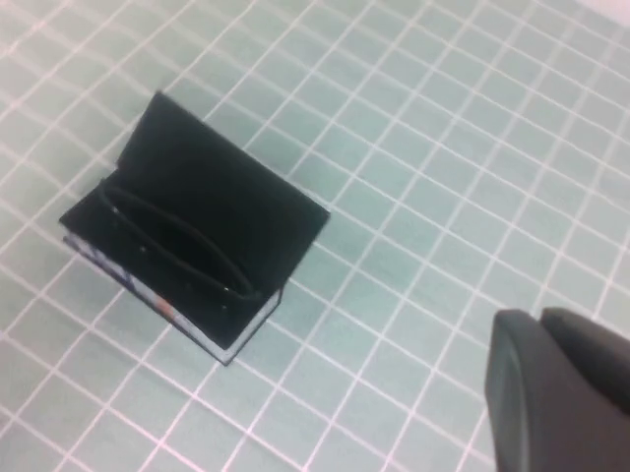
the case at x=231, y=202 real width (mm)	164
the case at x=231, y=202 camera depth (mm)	442
